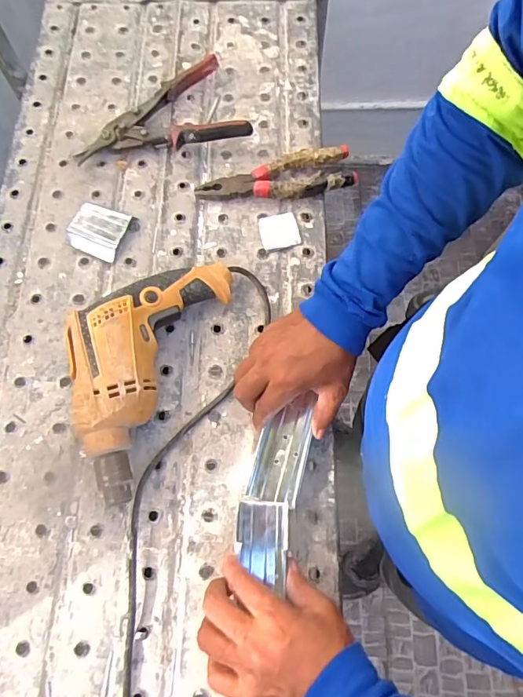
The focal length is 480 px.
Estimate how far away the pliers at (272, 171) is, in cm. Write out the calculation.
Edge pixels: (196, 197), (348, 155)
True size parallel to the image plane ≈ 19.6 cm
Size in pixels = √((348 - 196)² + (197 - 155)²) = 158 px
Depth = focal length × true size / size in pixels = 480 × 19.6 / 158 = 59.5 cm
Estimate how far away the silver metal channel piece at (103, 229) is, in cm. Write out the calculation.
Edge pixels: (72, 220), (121, 241)
True size parallel to the image plane ≈ 6.4 cm
Size in pixels = √((121 - 72)² + (241 - 220)²) = 53 px
Depth = focal length × true size / size in pixels = 480 × 6.4 / 53 = 58.0 cm
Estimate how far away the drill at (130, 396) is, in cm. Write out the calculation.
Edge pixels: (225, 265), (106, 503)
True size parallel to the image plane ≈ 27.3 cm
Size in pixels = √((225 - 106)² + (503 - 265)²) = 266 px
Depth = focal length × true size / size in pixels = 480 × 27.3 / 266 = 49.3 cm
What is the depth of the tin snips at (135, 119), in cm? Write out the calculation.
Edge pixels: (74, 157), (252, 126)
True size parallel to the image plane ≈ 23.9 cm
Size in pixels = √((252 - 74)² + (157 - 126)²) = 181 px
Depth = focal length × true size / size in pixels = 480 × 23.9 / 181 = 63.4 cm
